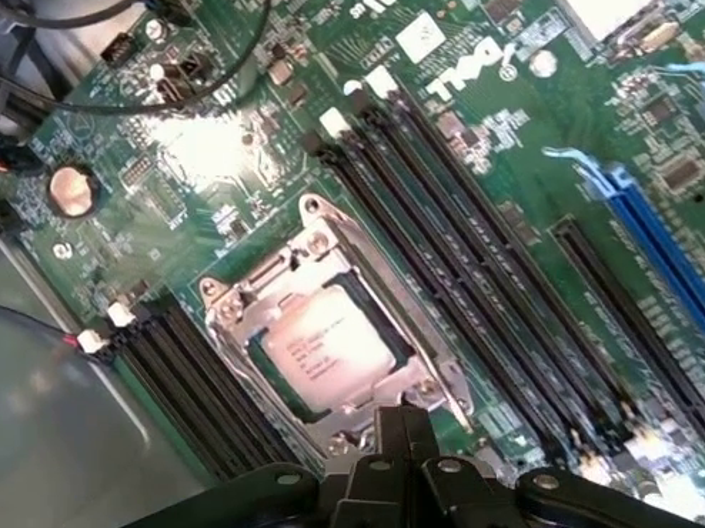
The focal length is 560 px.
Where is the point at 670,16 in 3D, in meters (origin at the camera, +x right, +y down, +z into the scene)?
(0.099, -0.077, 0.173)

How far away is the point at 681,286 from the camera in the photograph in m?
0.178

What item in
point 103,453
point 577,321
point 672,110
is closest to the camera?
point 672,110

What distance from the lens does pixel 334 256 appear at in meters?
0.208

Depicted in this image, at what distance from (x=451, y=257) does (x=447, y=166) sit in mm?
32

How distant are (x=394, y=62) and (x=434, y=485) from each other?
0.145 metres

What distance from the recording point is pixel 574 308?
0.197 m

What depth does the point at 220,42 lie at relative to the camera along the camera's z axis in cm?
20.9

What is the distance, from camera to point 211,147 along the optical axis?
0.717ft

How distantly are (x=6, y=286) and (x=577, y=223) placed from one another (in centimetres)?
22.7

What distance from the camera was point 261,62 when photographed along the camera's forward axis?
207mm

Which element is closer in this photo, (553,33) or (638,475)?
(553,33)

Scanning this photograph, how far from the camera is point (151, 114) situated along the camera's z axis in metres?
0.222

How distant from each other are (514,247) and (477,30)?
0.242ft

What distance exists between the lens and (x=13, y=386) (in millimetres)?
210

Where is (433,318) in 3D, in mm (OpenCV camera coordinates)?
(30, 21, 210)

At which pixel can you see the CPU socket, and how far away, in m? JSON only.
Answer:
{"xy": [324, 344], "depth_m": 0.215}

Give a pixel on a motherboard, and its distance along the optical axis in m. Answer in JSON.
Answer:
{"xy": [503, 110], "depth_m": 0.190}

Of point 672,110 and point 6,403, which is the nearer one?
point 672,110
